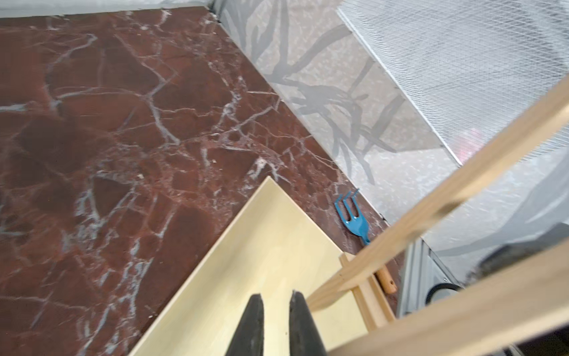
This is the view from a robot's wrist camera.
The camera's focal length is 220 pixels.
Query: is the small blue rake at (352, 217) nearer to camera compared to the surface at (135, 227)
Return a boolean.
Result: false
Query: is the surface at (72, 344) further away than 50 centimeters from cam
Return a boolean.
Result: false
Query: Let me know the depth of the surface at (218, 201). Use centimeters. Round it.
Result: 32 centimeters
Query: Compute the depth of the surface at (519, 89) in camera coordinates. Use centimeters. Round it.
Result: 37 centimeters
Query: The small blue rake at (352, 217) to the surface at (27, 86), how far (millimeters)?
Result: 525 millimeters
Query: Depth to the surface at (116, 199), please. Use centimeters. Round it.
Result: 25 centimeters
